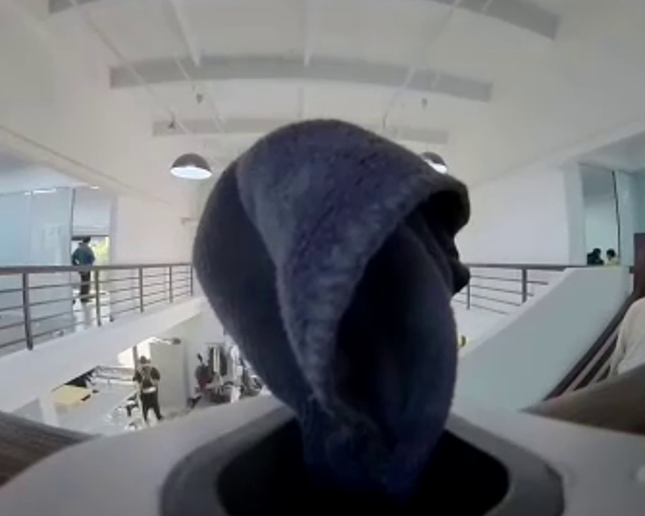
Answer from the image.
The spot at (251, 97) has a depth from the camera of 403cm.
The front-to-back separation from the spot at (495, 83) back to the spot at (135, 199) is 137cm.
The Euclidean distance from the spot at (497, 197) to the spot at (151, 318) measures 608cm.
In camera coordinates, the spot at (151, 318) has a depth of 481cm.
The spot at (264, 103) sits 419cm from the camera.
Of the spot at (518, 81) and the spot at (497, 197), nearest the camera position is the spot at (518, 81).
